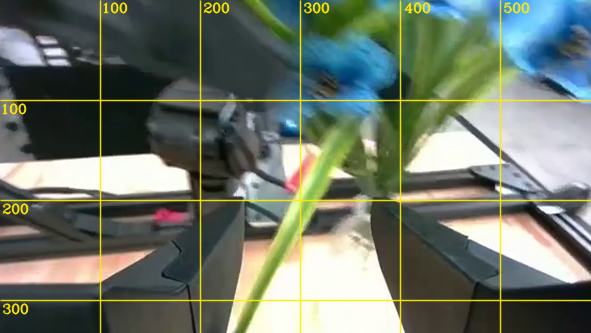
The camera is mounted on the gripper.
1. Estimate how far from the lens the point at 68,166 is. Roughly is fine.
The point at 68,166 lies at roughly 0.48m from the camera.
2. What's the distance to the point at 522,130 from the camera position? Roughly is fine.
The camera's distance to the point at 522,130 comes out to 2.25m.
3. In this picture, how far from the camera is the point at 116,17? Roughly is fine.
Looking through the camera, the point at 116,17 is about 0.08m away.
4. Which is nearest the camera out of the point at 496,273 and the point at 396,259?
Looking at the point at 496,273 and the point at 396,259, what sits nearer the lens is the point at 496,273.
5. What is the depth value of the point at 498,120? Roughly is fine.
The point at 498,120 is at a depth of 2.37m.
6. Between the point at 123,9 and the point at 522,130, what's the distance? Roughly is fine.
Measured point to point, the point at 123,9 and the point at 522,130 are 2.66m apart.
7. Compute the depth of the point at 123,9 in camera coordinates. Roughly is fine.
Looking through the camera, the point at 123,9 is about 0.08m away.
